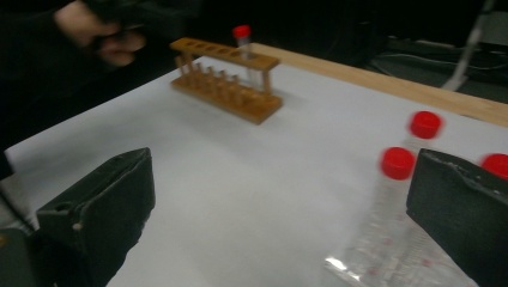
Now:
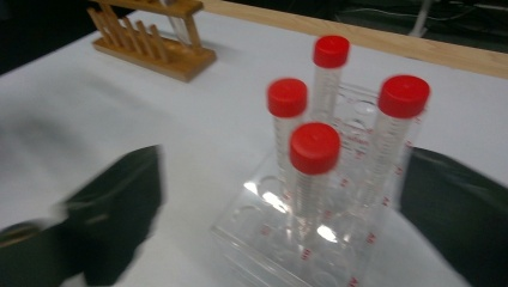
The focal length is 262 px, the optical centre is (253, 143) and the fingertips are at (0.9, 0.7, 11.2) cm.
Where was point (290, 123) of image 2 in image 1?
[399, 184]
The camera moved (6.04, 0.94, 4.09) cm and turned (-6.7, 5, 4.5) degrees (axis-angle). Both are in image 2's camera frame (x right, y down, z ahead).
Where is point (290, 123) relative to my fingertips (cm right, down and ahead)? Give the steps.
Same point in image 1: (399, 184)
Lens distortion: small
Without the rotation = (399, 184) rotated by (6.7, -5, -4.5) degrees = (371, 142)
Disparity in x = 371 - 290 = 81 px
Pixels from centre = 371 - 253 = 118 px
Depth = (focal length · move right - pixels from centre · move ahead) / disparity = (262 · 6.04 - 118 · 4.09) / 81 = (1582.48 - 482.62) / 81 = 1099.86 / 81 = 13.6 cm
Right of the camera = (x - centre x) · depth / focal length = (290 - 253) · 13.6 / 262 = 1.9 cm
Down from the camera = (y - centre y) · depth / focal length = (123 - 143) · 13.6 / 262 = -1.0 cm
From the fingertips = (right, down, depth) - fingertips = (1.9, -1.0, 13.6) - (0.9, 0.7, 11.2) = (1.0, -1.7, 2.4) cm
If I closed now, would that point be between the fingertips? no
